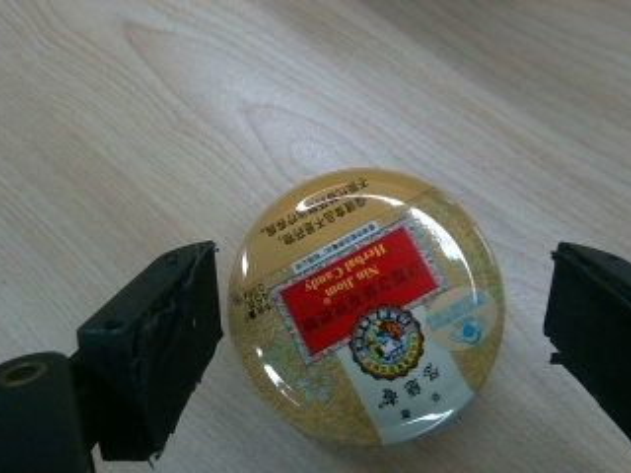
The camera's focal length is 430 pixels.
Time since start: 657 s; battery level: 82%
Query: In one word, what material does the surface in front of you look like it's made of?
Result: Wood
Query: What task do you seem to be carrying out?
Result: Grasping a round tin
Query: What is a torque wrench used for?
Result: A torque wrench is used to tighten a bolt or nut to a specific torque.
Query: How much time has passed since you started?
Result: 657 seconds have passed since the start.
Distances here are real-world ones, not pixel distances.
Query: Say how far the spot at (68,237) is from the spot at (71,172). No need to be exact.
Result: 2 cm.
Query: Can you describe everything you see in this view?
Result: A round, shiny gold tin with a red label reading 'Nin Jiom Herbal Candy' lies on a pale surface with wood grain, and its printing appears upside down. Black gripper fingers are visible at the left and right edges, on either side of the tin.
